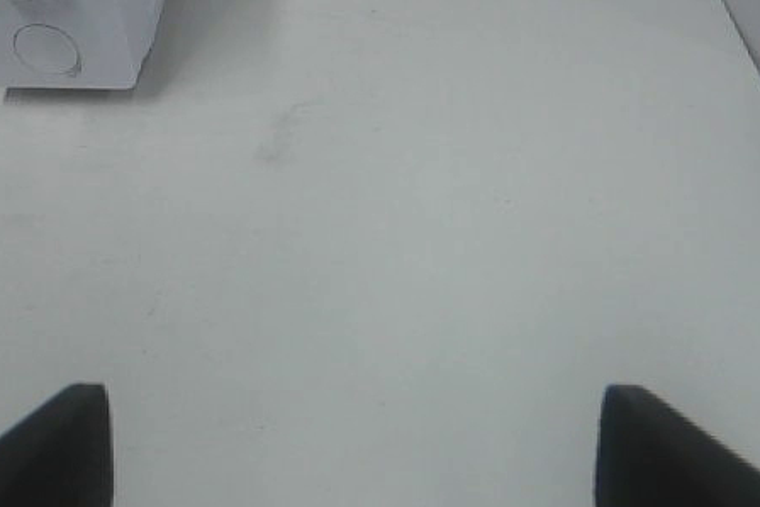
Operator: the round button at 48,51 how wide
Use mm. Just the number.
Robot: 36
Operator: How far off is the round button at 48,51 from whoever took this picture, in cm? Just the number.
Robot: 49.4
